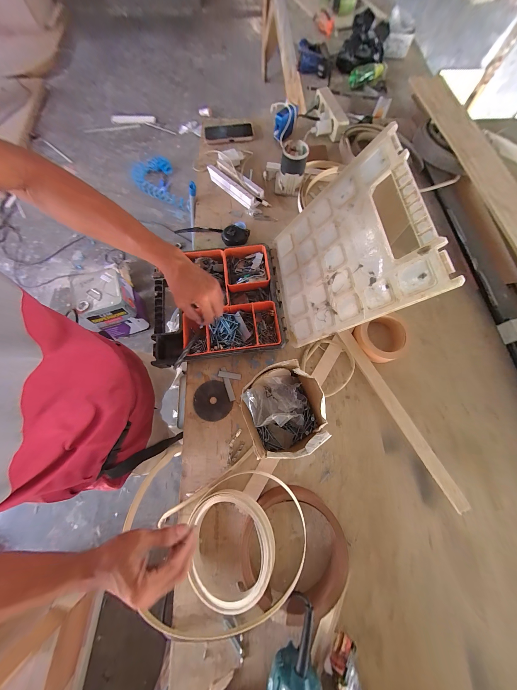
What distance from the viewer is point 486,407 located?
48.8 centimetres

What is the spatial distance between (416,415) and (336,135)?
2.843ft

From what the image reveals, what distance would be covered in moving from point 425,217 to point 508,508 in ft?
1.885

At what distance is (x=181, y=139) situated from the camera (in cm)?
189.1

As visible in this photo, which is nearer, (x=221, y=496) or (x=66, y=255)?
(x=221, y=496)

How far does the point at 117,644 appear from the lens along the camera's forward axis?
968mm

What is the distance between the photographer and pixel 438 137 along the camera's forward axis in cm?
65.3

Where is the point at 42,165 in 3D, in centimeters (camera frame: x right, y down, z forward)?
(-30.1, -25.0, 30.7)

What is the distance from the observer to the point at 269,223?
65.2 cm

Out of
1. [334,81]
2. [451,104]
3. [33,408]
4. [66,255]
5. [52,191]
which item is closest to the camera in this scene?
[33,408]

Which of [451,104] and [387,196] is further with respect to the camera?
[451,104]

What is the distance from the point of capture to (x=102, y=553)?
0.988ft

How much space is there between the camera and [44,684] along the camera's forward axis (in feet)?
2.805

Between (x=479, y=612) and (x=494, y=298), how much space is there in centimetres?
63.5

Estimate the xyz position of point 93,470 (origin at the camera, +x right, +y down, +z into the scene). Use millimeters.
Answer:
(-272, 206, 361)

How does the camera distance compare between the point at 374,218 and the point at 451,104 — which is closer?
the point at 374,218

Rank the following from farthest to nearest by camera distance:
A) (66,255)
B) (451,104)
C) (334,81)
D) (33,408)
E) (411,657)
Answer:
(66,255)
(334,81)
(451,104)
(411,657)
(33,408)

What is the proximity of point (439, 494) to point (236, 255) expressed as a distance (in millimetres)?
700

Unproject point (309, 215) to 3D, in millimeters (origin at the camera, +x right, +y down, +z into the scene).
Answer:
(112, -283, 479)

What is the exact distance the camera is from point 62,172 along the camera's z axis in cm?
32.2

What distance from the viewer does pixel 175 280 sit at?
1.273ft

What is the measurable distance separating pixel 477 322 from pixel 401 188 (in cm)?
43.7

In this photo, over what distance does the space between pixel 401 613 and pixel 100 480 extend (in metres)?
0.598
